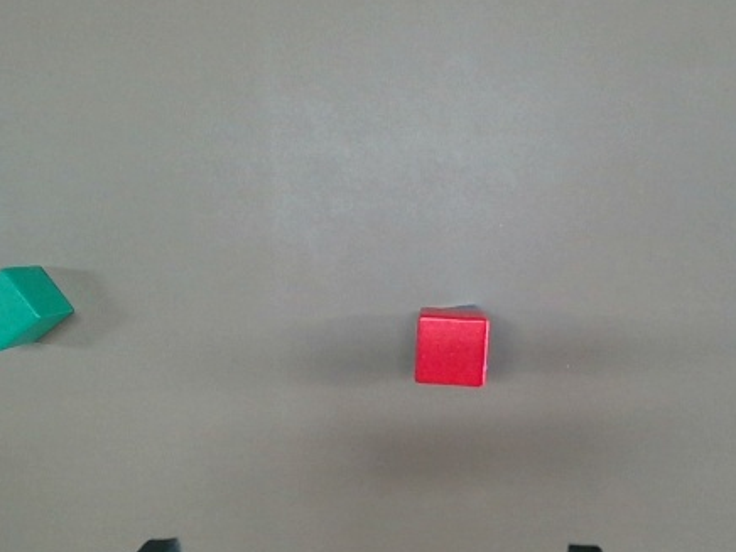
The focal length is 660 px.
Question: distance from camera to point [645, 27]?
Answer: 51.8 centimetres or so.

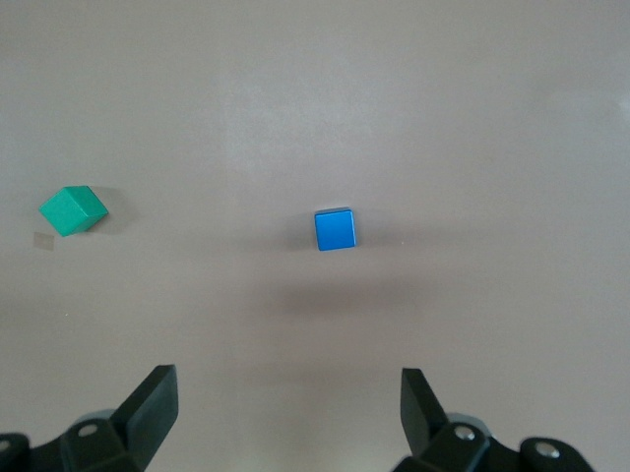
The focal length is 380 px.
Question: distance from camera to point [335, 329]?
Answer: 57.8 centimetres or so.

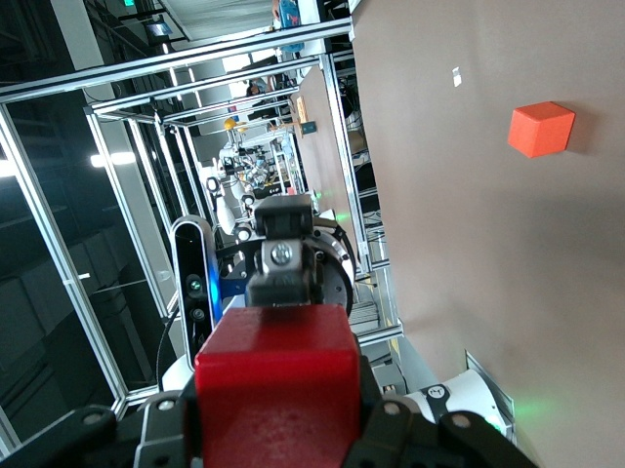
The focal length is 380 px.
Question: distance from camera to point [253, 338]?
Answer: 13.1 centimetres or so.

